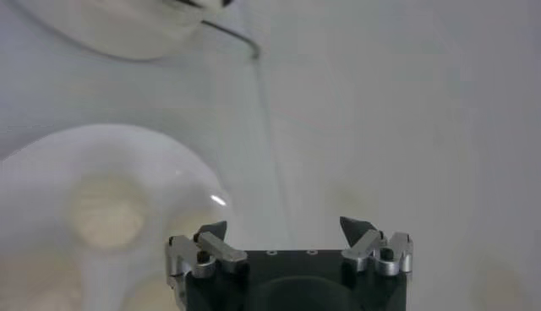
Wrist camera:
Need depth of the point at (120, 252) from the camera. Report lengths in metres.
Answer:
0.318
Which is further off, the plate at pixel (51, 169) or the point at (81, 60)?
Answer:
point at (81, 60)
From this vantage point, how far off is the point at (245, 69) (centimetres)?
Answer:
63.2
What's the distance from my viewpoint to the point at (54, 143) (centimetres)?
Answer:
28.2
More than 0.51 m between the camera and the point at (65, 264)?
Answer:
Nope
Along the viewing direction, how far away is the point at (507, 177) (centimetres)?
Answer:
37.7
